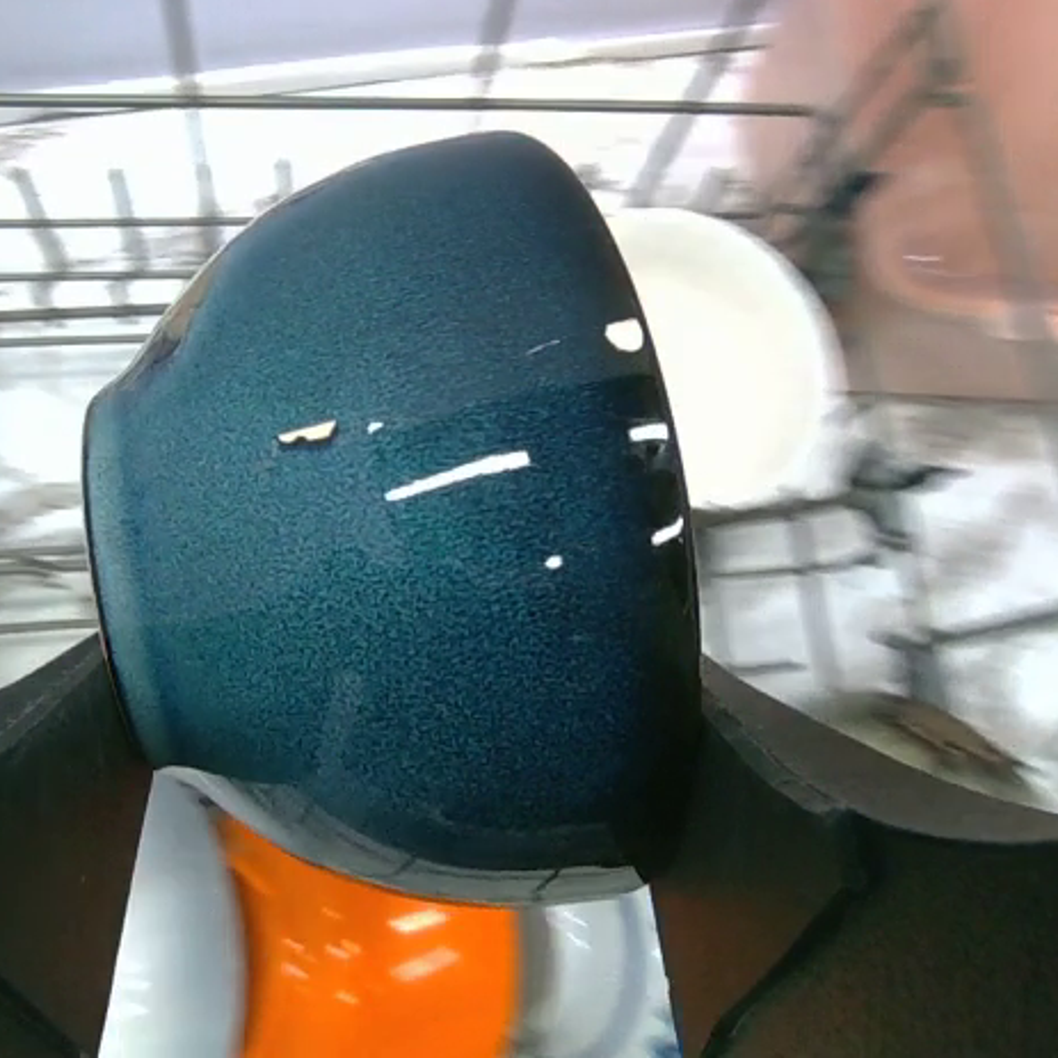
How much is the width of the dark blue bowl near x=389, y=533 (centimetres)? Use a full sentence.
Answer:
The dark blue bowl near x=389, y=533 has a width of 6.9 cm.
Is it the white bowl near x=743, y=339 or the dark blue bowl near x=389, y=533 that's closer to the camera? Use a full sentence.
Answer:
Of the white bowl near x=743, y=339 and the dark blue bowl near x=389, y=533, the camera is closer to the dark blue bowl.
